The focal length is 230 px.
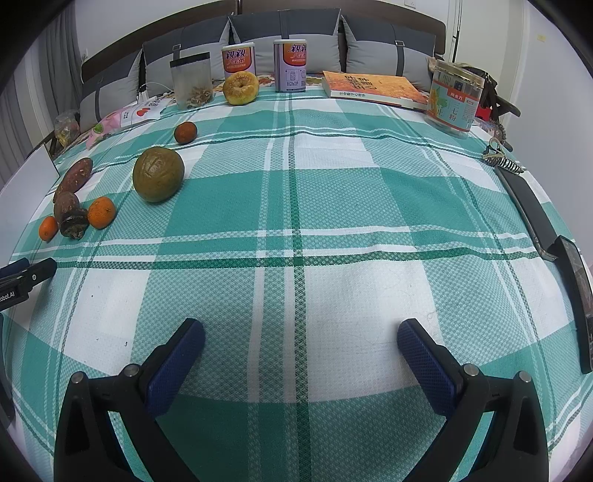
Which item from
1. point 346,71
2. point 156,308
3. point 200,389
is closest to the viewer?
point 200,389

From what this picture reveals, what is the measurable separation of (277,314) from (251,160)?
155mm

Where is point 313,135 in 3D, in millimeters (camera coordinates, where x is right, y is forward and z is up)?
(16, 237, 138)

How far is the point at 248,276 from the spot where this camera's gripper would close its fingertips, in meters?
0.039

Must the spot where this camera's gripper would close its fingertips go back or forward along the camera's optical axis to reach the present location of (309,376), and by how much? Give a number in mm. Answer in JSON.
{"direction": "back", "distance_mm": 33}

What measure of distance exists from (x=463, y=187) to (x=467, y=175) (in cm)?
3.6

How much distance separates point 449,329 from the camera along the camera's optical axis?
10.6 centimetres

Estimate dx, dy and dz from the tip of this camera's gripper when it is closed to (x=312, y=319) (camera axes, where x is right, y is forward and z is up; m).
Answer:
(0.006, -0.015, 0.003)

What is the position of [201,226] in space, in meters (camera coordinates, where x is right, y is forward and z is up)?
(-0.071, 0.154, 0.021)

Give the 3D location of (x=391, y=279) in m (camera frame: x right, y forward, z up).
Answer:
(0.054, 0.127, -0.015)

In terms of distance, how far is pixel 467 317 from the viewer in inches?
4.28

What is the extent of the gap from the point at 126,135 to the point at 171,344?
1.522ft

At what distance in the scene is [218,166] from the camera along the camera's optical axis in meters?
0.202

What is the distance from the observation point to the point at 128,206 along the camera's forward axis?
0.571 ft

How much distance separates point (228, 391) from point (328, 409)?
1.87 inches

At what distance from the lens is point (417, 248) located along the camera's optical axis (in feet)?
0.460

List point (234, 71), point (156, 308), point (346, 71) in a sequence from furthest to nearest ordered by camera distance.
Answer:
point (346, 71) > point (234, 71) > point (156, 308)

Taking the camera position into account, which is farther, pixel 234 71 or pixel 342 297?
pixel 234 71

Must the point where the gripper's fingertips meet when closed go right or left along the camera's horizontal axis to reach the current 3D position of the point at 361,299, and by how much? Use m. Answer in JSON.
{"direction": "right", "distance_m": 0.032}

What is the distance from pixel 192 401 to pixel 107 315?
0.086 m

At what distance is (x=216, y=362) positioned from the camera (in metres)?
0.099

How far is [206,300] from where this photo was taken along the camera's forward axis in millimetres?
120

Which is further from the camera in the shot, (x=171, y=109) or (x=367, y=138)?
(x=171, y=109)

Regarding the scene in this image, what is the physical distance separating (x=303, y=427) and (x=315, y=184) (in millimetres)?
167

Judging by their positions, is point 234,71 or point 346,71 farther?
point 346,71

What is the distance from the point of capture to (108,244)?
0.476ft

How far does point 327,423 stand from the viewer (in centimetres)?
8.2
